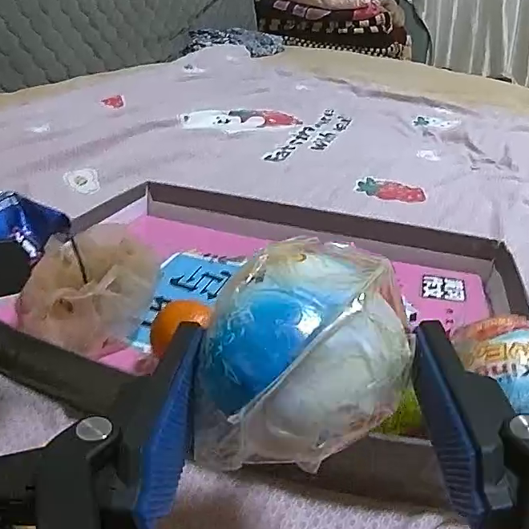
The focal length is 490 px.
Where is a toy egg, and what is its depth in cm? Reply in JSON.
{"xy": [306, 352], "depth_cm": 8.9}
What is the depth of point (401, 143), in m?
0.676
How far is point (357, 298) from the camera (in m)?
0.099
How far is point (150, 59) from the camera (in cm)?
125.0
